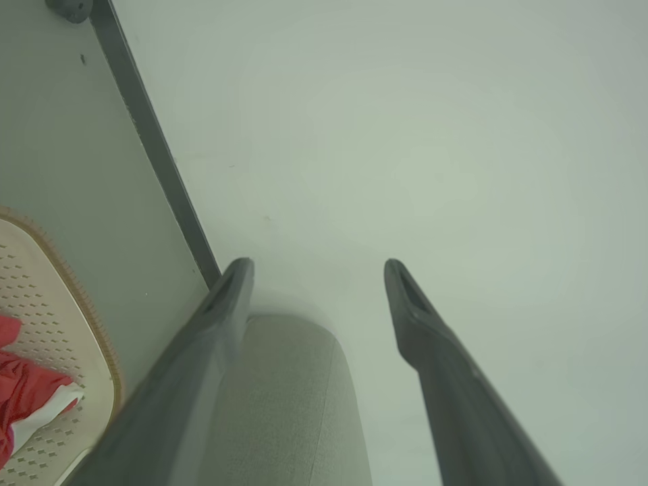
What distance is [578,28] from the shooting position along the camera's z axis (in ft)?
1.492

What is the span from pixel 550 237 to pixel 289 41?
582 millimetres

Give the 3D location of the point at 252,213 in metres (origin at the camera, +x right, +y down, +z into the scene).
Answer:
(-0.146, -0.062, 0.675)

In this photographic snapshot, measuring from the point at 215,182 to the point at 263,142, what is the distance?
134mm

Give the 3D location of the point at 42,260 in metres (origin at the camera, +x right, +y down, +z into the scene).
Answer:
(-0.284, 0.018, 0.311)

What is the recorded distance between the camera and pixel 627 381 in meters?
0.759

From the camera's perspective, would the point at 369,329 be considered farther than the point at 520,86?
Yes

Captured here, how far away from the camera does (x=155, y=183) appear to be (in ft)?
2.180

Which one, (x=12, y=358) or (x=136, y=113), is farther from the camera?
(x=136, y=113)

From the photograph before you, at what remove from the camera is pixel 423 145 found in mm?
563

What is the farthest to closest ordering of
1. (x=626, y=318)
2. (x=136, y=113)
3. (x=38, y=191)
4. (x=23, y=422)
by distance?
1. (x=626, y=318)
2. (x=136, y=113)
3. (x=38, y=191)
4. (x=23, y=422)

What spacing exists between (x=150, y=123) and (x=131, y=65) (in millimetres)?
98

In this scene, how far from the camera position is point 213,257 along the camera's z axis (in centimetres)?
74.8

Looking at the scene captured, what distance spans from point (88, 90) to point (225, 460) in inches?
25.45

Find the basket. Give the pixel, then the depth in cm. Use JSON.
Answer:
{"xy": [54, 283], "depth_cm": 32.4}

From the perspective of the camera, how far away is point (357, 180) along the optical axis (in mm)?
610

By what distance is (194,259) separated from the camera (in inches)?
29.79

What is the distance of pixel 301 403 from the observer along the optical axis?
1.957ft
